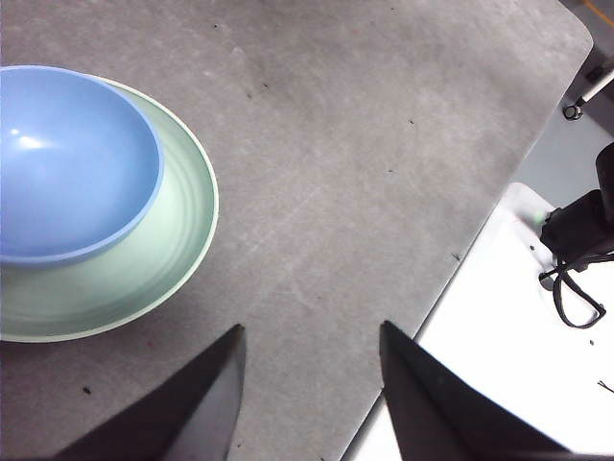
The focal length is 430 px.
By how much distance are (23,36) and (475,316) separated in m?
0.449

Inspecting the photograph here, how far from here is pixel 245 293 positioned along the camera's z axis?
32.7cm

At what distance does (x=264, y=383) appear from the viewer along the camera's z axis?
303 millimetres

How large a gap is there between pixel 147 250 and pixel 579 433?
39.1 cm

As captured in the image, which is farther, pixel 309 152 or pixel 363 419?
pixel 309 152

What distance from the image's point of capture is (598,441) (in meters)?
0.386

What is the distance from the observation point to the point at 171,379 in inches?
3.57

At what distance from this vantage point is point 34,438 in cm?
24.3

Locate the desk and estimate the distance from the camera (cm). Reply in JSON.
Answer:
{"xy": [365, 173], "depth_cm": 42.4}

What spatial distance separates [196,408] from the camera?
0.083 meters

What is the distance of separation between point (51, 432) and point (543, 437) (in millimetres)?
269

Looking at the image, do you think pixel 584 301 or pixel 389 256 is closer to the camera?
pixel 389 256

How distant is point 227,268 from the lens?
0.330m

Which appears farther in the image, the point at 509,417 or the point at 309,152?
the point at 309,152

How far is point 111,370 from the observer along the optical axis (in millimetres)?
273

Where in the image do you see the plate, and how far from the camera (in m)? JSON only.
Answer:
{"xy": [183, 221], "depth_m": 0.301}

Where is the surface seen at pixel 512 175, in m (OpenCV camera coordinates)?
(0.231, -0.065, 0.509)

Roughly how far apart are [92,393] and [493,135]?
488mm

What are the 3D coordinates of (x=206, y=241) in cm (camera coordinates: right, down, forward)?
(-7.1, 0.7, 28.8)
